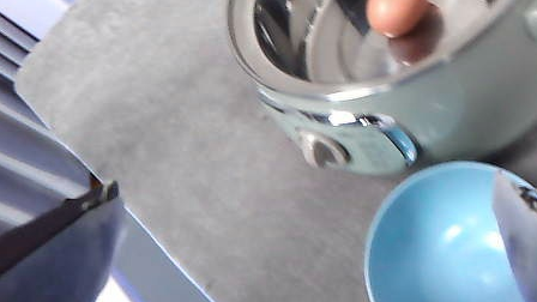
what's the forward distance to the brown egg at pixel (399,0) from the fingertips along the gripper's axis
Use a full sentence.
In the gripper's forward direction, the gap from the tips to the brown egg at pixel (399,0) measures 29 centimetres.

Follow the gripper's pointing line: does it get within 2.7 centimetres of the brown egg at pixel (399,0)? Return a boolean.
false

